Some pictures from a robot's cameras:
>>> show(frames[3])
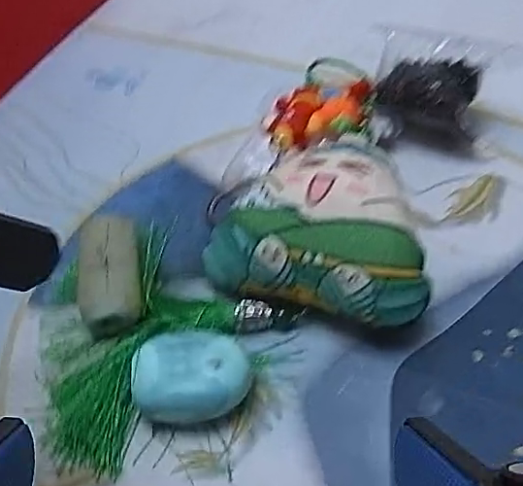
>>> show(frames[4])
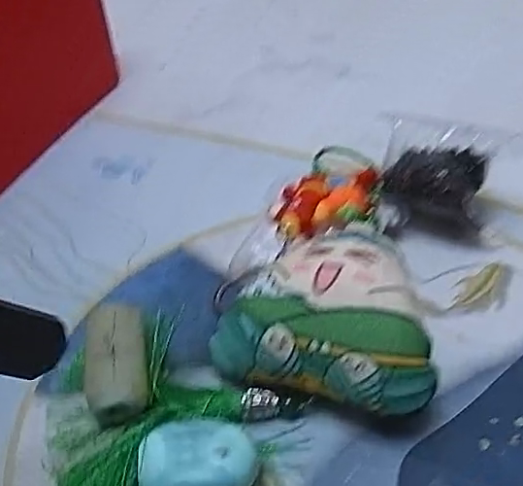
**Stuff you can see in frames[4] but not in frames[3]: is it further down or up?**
up

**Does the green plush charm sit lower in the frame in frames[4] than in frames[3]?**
yes

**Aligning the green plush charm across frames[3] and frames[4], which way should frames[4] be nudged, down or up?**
up

